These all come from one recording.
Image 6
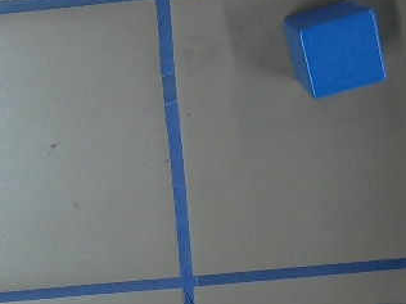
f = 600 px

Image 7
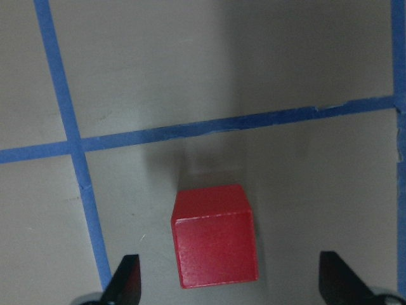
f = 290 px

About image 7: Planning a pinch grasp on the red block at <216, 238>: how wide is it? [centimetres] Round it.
5 centimeters
